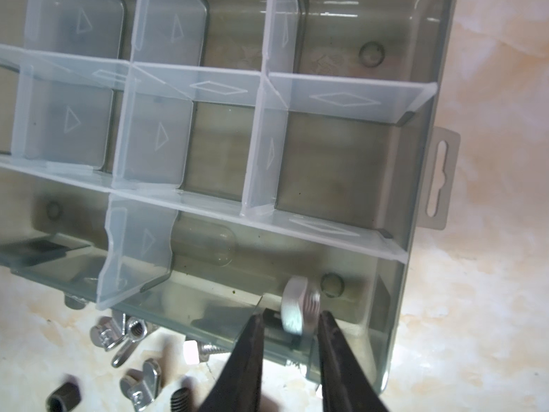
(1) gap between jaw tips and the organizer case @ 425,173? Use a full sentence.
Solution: The gap from the gripper tips to the organizer case @ 425,173 is around 0.085 metres.
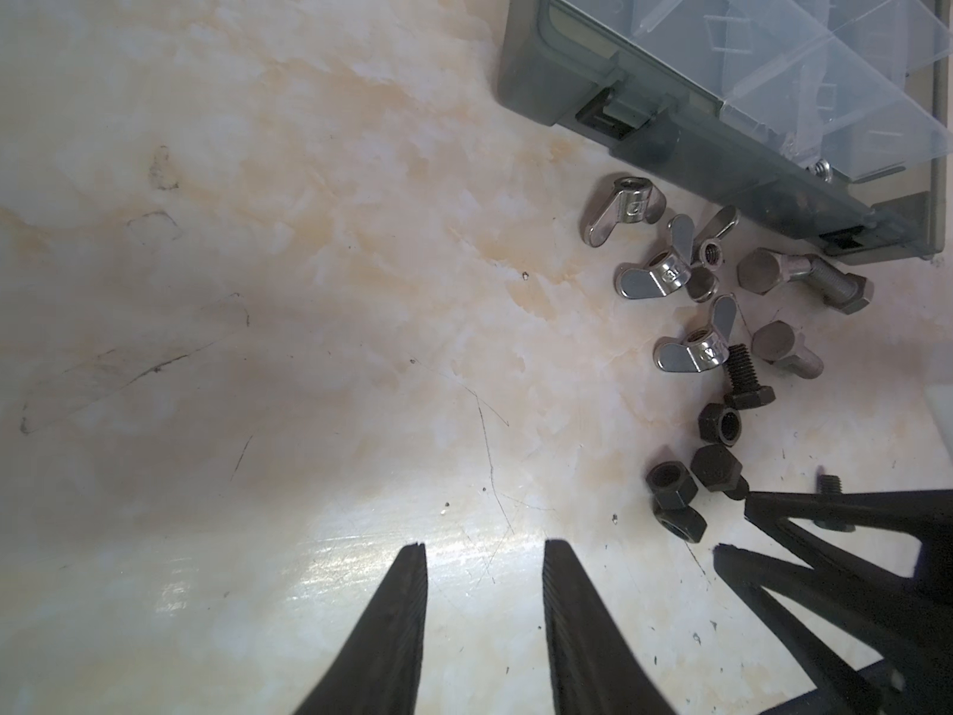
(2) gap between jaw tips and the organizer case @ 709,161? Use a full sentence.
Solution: The gap from the gripper tips to the organizer case @ 709,161 is around 0.201 metres.
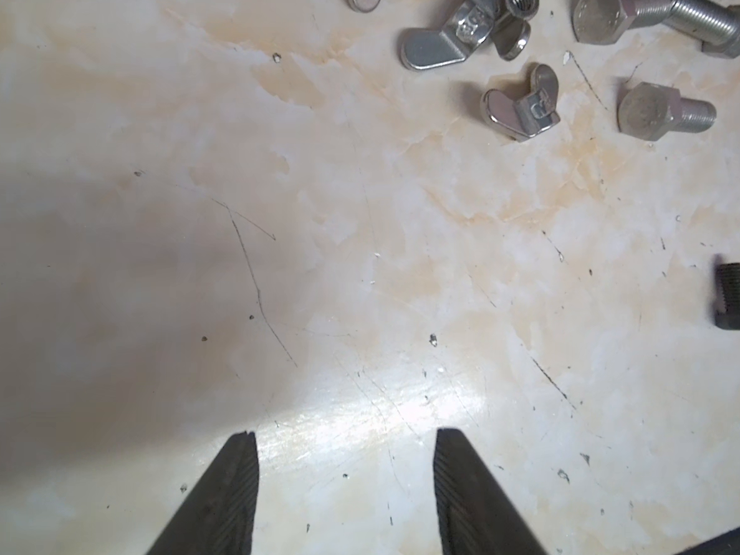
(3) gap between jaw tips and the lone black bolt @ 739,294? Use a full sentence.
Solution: The gap from the gripper tips to the lone black bolt @ 739,294 is around 0.244 metres.
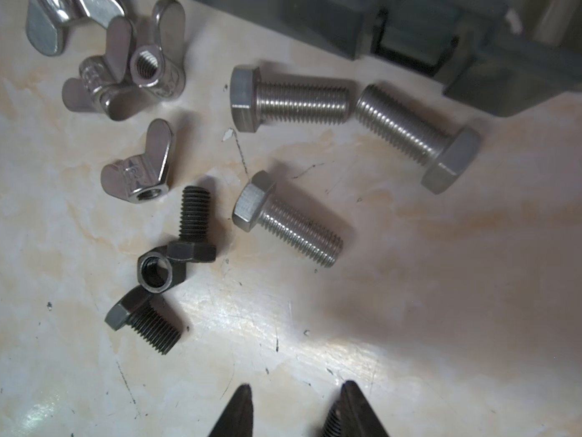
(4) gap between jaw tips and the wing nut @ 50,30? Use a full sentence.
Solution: The gap from the gripper tips to the wing nut @ 50,30 is around 0.203 metres.
